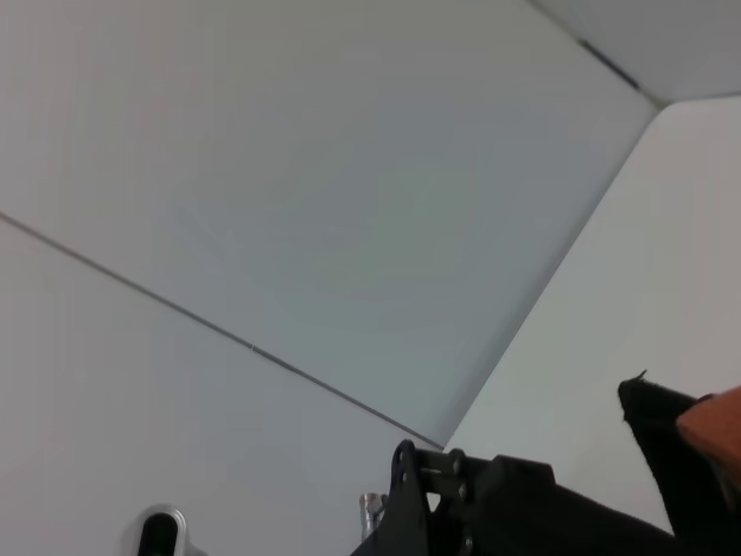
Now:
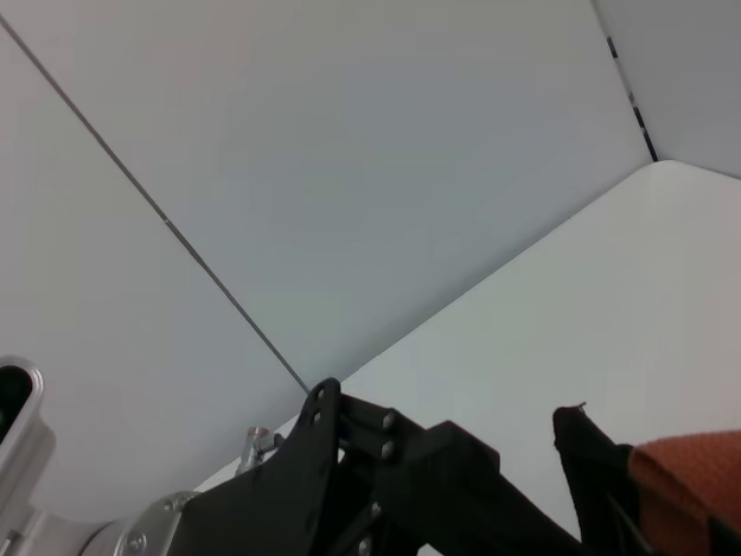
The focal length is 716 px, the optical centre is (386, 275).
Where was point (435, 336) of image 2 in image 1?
[523, 352]
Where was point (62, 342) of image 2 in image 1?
[208, 482]
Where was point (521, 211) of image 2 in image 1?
[556, 209]
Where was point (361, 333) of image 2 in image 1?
[458, 376]
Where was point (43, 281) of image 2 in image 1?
[174, 437]
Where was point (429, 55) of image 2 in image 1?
[412, 114]
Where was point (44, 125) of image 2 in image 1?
[126, 311]
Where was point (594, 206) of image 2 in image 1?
[622, 176]
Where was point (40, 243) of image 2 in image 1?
[160, 407]
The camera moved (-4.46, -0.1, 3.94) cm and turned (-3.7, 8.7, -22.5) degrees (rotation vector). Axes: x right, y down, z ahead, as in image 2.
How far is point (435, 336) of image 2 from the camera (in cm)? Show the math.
Same point in image 1: (523, 352)
Lens distortion: small
Without the rotation = (523, 352) rotated by (3.7, -8.7, 22.5) degrees = (385, 330)
Shift in x = 385 − 435 = -50 px
Pixels from centre = 385 − 386 = -1 px
Depth = (focal length × move right − pixels from centre × move ahead) ÷ shift = (716 × (-4.46) − (-1) × 3.94) ÷ (-50) = (-3193.36 − (-3.94)) ÷ (-50) = -3189.42 ÷ (-50) = 63.8 cm
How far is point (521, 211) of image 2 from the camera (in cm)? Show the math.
Same point in image 1: (556, 209)
Lens distortion: small
Without the rotation = (556, 209) rotated by (3.7, -8.7, 22.5) degrees = (468, 214)
Shift in x = 468 − 521 = -53 px
Pixels from centre = 468 − 386 = 82 px
Depth = (focal length × move right − pixels from centre × move ahead) ÷ shift = (716 × (-4.46) − 82 × 3.94) ÷ (-53) = (-3193.36 − 323.08) ÷ (-53) = -3516.44 ÷ (-53) = 66.3 cm
